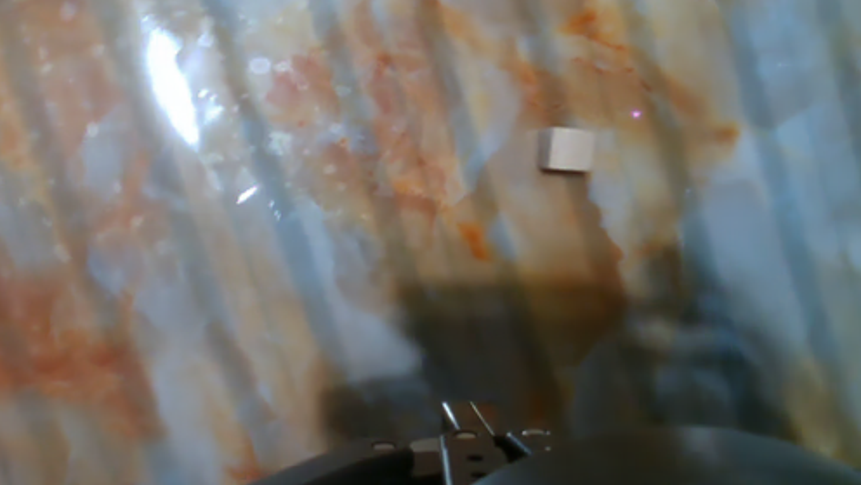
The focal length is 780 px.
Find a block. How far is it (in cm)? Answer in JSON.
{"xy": [568, 150], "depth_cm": 34.8}
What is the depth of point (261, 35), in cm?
35.3
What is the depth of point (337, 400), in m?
0.368
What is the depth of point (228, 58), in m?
0.353
